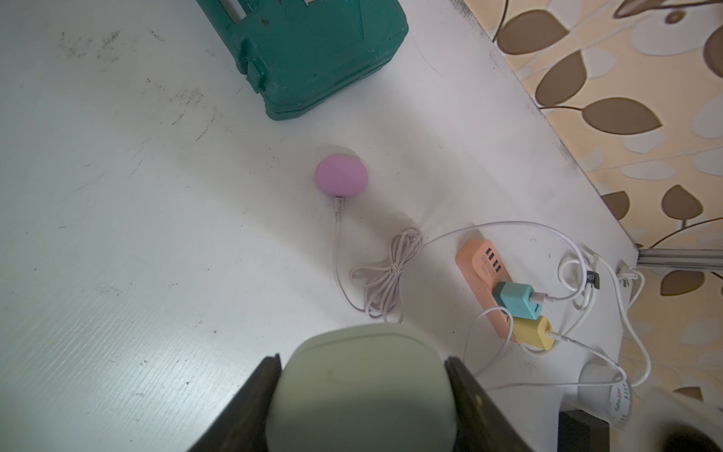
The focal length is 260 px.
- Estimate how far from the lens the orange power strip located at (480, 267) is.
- Approximately 0.359 metres
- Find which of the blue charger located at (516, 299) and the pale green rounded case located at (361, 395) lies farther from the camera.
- The blue charger
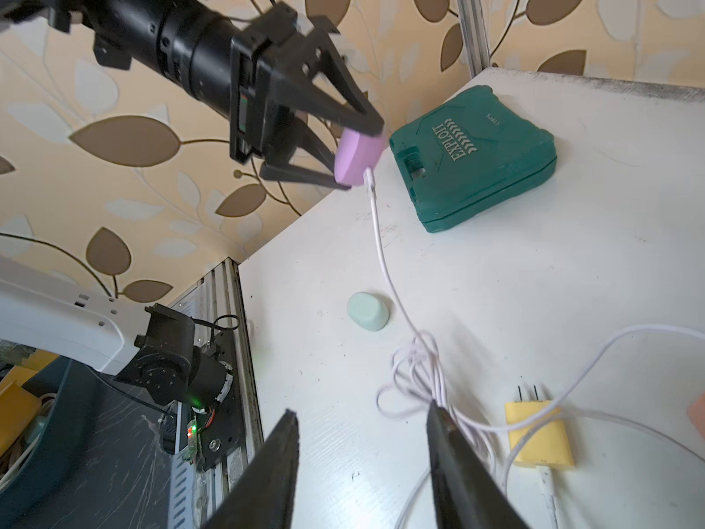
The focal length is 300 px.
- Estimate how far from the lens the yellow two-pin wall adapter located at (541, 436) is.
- Approximately 0.233 metres
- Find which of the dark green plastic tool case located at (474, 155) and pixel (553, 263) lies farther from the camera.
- The dark green plastic tool case located at (474, 155)
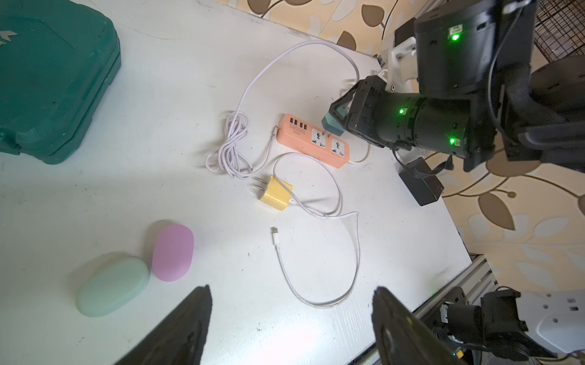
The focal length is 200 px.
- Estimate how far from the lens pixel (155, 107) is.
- Approximately 0.308 metres
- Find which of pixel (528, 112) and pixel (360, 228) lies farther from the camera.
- Pixel (360, 228)
